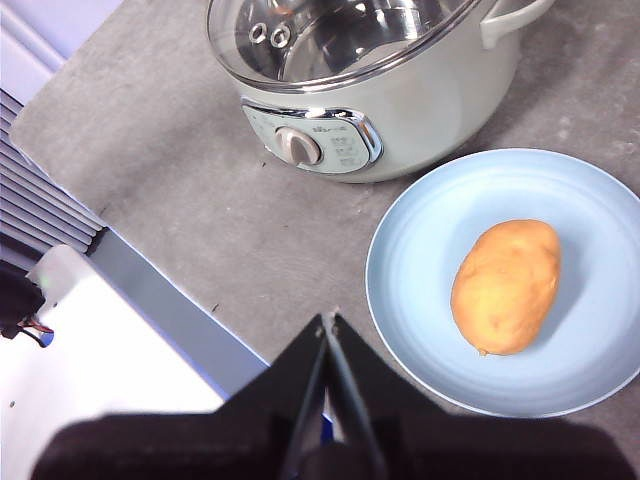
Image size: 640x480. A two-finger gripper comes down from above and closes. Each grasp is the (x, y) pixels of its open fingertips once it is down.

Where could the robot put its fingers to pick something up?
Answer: [[447, 269], [571, 311]]

